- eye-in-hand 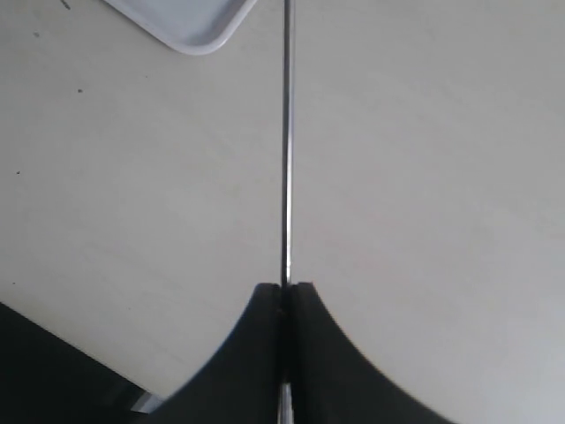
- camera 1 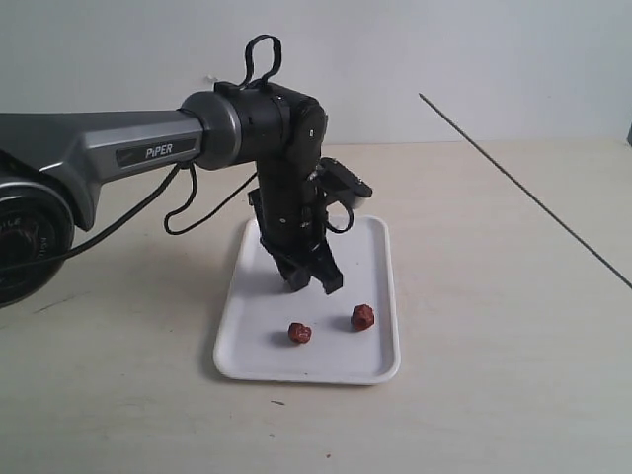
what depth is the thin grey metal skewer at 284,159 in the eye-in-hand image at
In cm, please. 34.0 centimeters
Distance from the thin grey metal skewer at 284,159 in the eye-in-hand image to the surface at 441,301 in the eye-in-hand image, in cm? 16.7 centimeters
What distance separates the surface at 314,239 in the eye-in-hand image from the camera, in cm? 34.2 centimeters
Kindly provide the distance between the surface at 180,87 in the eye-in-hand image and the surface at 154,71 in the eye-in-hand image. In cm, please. 2.4 centimeters
